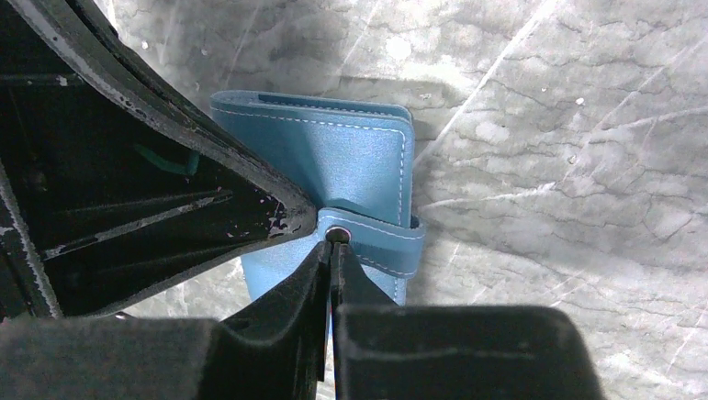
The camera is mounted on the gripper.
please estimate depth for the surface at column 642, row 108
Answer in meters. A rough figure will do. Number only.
0.11
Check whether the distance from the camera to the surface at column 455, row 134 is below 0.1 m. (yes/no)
No.
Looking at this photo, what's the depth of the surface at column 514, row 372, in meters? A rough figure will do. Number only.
0.03
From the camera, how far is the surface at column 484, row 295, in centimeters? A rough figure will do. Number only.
16
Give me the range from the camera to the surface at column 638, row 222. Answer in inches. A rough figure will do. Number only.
5
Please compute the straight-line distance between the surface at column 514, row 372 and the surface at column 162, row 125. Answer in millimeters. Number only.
89
